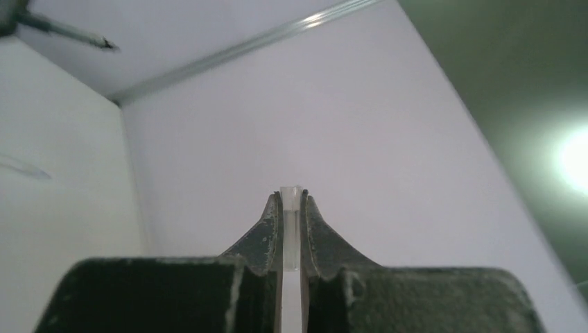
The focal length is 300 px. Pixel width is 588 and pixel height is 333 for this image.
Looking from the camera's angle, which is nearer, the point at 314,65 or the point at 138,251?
the point at 138,251

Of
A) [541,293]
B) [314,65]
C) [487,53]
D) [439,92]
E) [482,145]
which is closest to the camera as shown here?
[541,293]

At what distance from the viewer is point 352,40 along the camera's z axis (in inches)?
35.96

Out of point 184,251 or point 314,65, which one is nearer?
point 184,251

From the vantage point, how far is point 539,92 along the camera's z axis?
3.337ft

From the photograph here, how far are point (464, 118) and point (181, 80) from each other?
84.9 cm

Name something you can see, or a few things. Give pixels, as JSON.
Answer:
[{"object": "short clear tube", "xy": [292, 208]}]

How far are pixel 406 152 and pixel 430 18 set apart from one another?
638 millimetres

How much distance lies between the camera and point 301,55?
3.038ft

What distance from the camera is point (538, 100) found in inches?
39.78

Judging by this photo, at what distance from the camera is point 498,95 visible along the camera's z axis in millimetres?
1033

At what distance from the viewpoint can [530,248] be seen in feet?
2.242

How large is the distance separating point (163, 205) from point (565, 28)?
1.510m

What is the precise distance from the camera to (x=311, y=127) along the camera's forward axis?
33.53 inches

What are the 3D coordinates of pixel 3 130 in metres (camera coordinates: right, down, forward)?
(-0.510, -0.062, 0.515)

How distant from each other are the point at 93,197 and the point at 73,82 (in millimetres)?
310

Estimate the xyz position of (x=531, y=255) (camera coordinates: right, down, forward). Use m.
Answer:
(0.540, 0.204, 0.679)

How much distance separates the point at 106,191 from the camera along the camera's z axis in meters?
0.715
